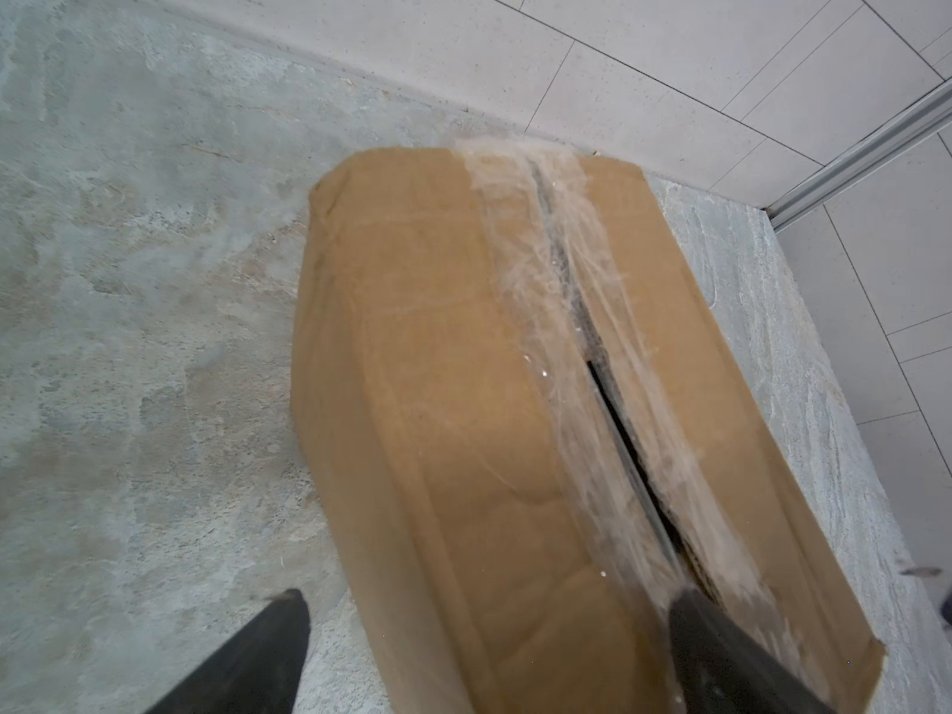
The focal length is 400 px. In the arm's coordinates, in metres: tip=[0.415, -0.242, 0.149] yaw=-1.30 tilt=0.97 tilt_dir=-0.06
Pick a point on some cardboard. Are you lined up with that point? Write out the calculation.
Cardboard: pixel (500, 623)
Where the gripper would land, going straight down: (483, 611)
Gap right in the picture ≈ -0.004 m
Gap up in the picture ≈ -0.001 m
Picture right, in the arm's axes = (cos(yaw), sin(yaw)) = (cos(-1.30), sin(-1.30)) = (0.267, -0.964)
Picture up, in the arm's axes = (-sin(yaw), cos(yaw)) = (0.964, 0.267)
Move = gap right × picture right + gap up × picture up = -0.004 × (0.267, -0.964) + (-0.001) × (0.964, 0.267) = (-0.002, 0.004) m
Goal = tip + move = (0.415, -0.242) + (-0.002, 0.004) = (0.413, -0.238) m
Length of the move = √((-0.002)² + 0.004²) = 0.004 m
Lined up (within 0.02 m)? 0.004 < 0.02, so yes
